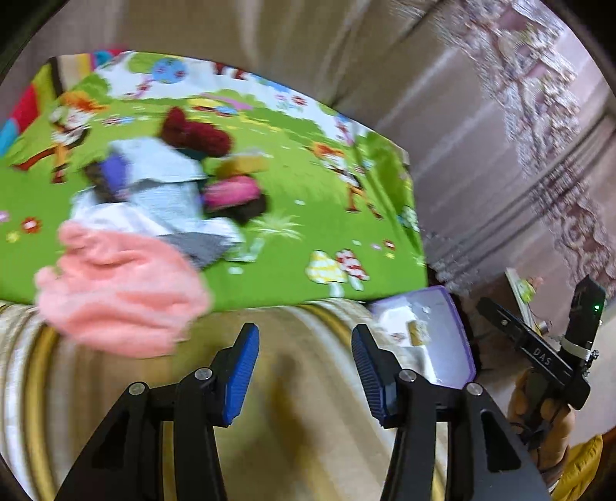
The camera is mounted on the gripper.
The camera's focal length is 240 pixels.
viewer distance to the striped cushion at [293, 424] (inches): 4.8
viewer distance to the green cartoon sheet at [308, 216] (inches): 14.9
viewer distance to the purple box at [454, 339] (inches): 18.9
viewer distance to the spot at pixel [139, 379] (inches): 4.1
